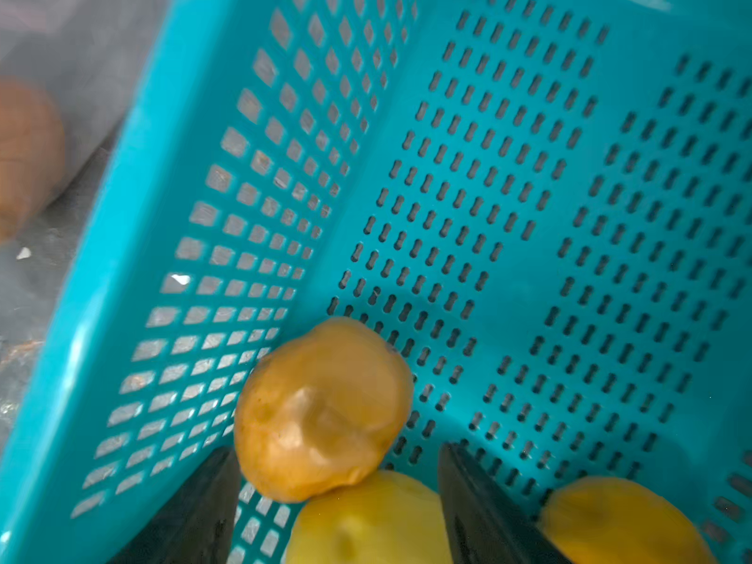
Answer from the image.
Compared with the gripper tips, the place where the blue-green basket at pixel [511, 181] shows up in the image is higher.
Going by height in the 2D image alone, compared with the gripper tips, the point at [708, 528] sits lower.
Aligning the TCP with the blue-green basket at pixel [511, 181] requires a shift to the right.
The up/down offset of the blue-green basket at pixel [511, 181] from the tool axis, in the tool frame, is 0.059 metres up.
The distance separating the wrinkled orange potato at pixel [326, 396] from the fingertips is 0.029 metres.
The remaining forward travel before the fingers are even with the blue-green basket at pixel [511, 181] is 0.100 metres.
